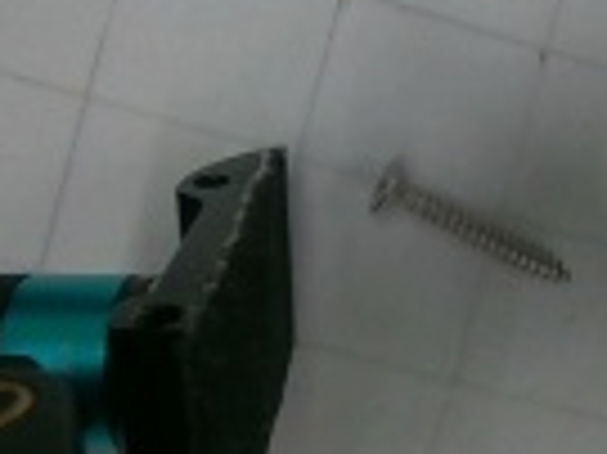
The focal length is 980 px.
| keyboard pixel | no keyboard in this image |
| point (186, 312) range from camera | 6.5 centimeters |
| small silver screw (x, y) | (469, 227) |
